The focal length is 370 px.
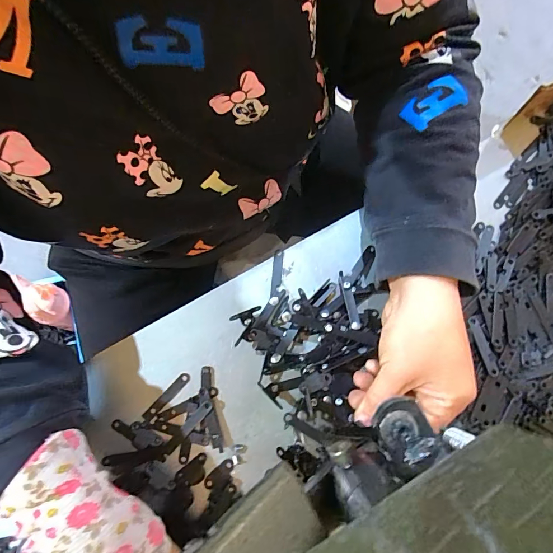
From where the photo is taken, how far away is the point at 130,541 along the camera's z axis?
23.7 centimetres

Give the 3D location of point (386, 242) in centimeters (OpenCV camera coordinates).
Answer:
(8.5, -2.6, 28.7)

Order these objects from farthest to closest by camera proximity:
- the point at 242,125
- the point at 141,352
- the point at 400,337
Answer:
the point at 141,352, the point at 242,125, the point at 400,337

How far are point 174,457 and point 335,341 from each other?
0.548ft

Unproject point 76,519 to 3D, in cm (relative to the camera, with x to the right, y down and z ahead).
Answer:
(-12.2, 14.9, 22.9)

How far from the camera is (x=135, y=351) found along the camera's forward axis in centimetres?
32.7

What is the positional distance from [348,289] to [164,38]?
229 mm

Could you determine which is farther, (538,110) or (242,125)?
(538,110)

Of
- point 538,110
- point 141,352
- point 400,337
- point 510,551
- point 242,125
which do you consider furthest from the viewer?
point 538,110

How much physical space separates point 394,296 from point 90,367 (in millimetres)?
264

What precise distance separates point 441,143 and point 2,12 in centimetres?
26.9

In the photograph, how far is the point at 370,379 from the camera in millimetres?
290

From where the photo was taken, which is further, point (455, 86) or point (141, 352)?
point (141, 352)

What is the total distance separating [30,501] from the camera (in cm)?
22.8

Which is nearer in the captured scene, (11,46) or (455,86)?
(11,46)

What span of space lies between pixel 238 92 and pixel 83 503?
28.7 cm

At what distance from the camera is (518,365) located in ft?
1.056

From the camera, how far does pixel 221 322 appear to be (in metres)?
0.334

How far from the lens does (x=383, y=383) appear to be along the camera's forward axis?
0.262 metres

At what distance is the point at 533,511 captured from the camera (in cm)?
7.3

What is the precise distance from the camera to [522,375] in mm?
321

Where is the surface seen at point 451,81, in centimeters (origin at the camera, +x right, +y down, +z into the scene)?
(13.1, -14.6, 28.0)

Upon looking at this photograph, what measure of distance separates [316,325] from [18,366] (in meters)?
0.228
